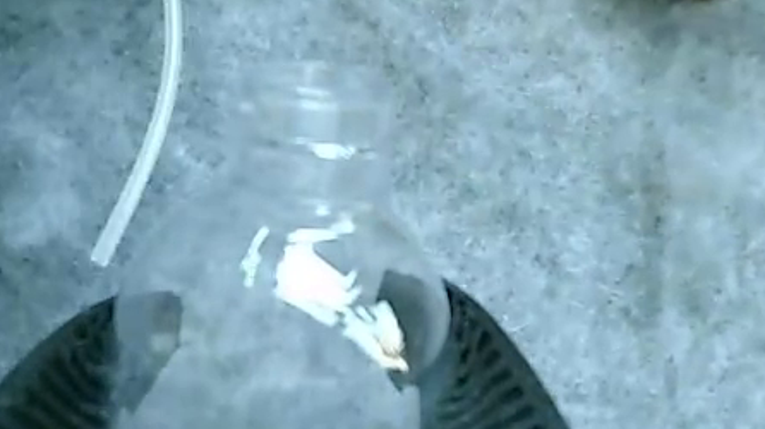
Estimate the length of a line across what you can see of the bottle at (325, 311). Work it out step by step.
Actual size ≈ 4.8 cm
Opposite edges: (115, 311), (448, 311)
Apparent size = 448 - 115 = 333 px
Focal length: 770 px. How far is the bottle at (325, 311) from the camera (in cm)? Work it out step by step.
Distance = focal length × actual size / apparent size = 770 × 4.8 / 333 = 11.1 cm
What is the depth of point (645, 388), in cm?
16.2
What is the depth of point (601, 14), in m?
0.18
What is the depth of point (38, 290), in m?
0.14
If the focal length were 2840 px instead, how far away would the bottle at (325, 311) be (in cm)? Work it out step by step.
Distance = focal length × actual size / apparent size = 2840 × 4.8 / 333 = 40.9 cm
